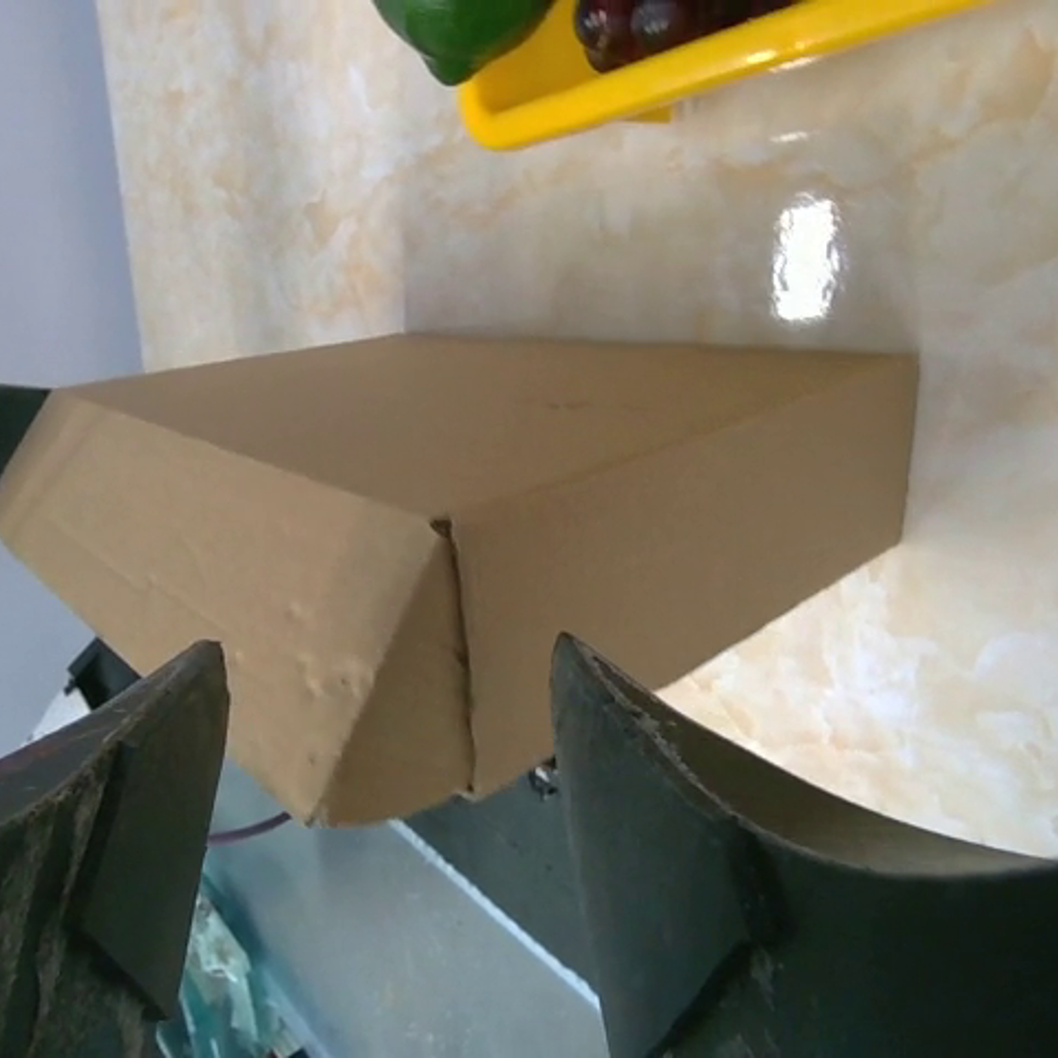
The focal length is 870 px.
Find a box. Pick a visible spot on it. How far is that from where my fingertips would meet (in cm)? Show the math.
Where the fingertips would meet: at (390, 653), depth ≈ 14.9 cm
Box: at (384, 516), depth ≈ 16.2 cm
Forward = object depth − fingertip depth = 16.2 − 14.9 = 1.3 cm
Right of the fingertips ≈ -0.1 cm
Down from the fingertips ≈ -2.4 cm
Straight-line distance = √(forward² + right² + down²) = √(1.3² + (-0.1)² + (-2.4)²) = 2.7 cm
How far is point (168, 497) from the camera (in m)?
0.229
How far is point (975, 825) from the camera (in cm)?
27.6
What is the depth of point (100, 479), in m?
0.270
